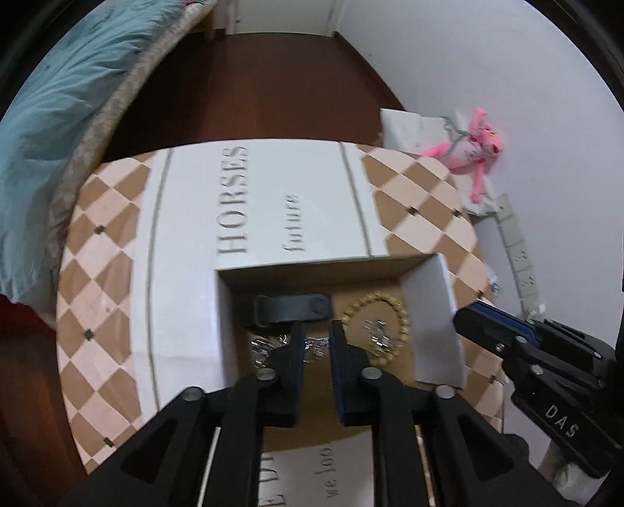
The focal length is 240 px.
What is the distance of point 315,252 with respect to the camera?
235 millimetres

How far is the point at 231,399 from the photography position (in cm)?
6.6

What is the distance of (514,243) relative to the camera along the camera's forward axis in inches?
22.74

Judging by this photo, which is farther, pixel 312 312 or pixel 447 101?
pixel 447 101

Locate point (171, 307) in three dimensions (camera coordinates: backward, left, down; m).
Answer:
(-0.190, 0.131, 0.039)

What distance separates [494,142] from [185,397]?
2.809 feet

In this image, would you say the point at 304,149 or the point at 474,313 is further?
the point at 304,149

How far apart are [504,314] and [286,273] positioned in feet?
0.497

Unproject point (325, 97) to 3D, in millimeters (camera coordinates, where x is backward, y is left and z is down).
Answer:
(-1005, -59, -861)

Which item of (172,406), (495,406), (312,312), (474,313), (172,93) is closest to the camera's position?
(172,406)

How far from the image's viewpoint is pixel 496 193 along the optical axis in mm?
616

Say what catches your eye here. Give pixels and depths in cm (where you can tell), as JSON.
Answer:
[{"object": "wooden bead bracelet", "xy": [390, 308]}, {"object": "open cardboard box", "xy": [433, 312], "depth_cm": 18.9}, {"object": "black strap", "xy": [291, 310], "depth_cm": 16.1}]

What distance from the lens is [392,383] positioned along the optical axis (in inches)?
2.85

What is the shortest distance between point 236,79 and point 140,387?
1392 millimetres

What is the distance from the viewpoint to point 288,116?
903mm

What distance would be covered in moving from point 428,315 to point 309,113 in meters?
1.052

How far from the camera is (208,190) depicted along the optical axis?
0.766 feet

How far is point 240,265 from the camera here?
216 millimetres
